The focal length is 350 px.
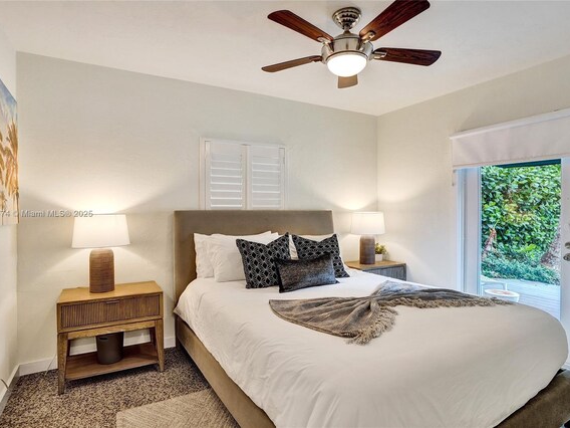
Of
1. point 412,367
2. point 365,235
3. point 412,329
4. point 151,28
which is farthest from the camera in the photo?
point 365,235

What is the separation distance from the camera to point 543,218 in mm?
3115

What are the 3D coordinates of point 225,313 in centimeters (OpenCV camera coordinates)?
(-38, 64, 222)

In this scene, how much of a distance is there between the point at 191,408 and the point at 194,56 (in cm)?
267

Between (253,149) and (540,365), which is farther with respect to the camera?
(253,149)

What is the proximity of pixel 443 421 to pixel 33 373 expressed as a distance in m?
3.10

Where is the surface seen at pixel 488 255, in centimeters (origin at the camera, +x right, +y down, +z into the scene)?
(210, 43, 359)

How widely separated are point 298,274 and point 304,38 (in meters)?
1.79

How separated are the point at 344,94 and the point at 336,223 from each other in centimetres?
154

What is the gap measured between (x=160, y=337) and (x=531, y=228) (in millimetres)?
3447

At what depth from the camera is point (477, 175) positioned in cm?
361

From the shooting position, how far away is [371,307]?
2.03m

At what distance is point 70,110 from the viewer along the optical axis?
2969 millimetres

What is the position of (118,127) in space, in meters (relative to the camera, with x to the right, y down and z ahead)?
(-1.51, -0.79, 3.14)

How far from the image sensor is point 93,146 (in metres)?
3.05

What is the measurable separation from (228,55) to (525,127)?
8.78 ft

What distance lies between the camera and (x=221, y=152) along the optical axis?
11.8ft

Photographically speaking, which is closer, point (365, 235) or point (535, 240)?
point (535, 240)

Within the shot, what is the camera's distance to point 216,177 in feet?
11.7

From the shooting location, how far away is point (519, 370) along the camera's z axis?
173cm

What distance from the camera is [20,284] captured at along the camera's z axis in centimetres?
279

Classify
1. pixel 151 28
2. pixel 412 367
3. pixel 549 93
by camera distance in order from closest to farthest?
1. pixel 412 367
2. pixel 151 28
3. pixel 549 93
